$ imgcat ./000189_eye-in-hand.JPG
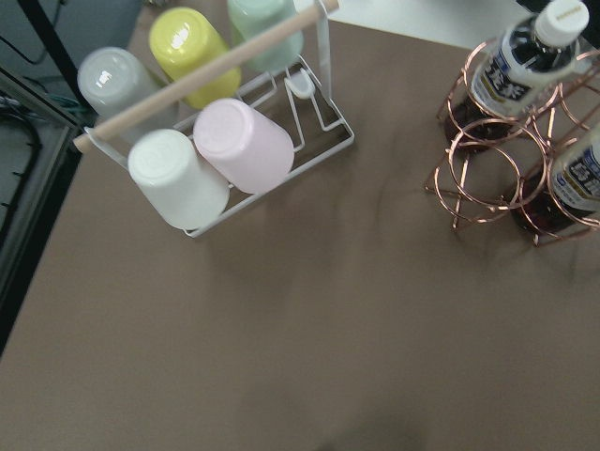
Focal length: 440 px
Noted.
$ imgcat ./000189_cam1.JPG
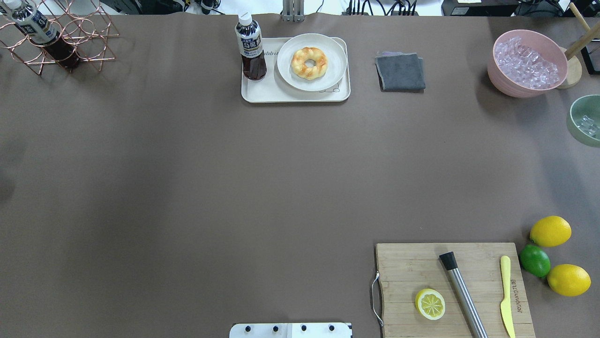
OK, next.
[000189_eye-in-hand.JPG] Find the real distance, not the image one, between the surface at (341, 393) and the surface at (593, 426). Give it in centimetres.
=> 26.2 cm
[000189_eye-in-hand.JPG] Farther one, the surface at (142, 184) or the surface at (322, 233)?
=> The surface at (322, 233)
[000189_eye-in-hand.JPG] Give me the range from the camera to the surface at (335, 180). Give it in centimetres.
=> 55.5 cm
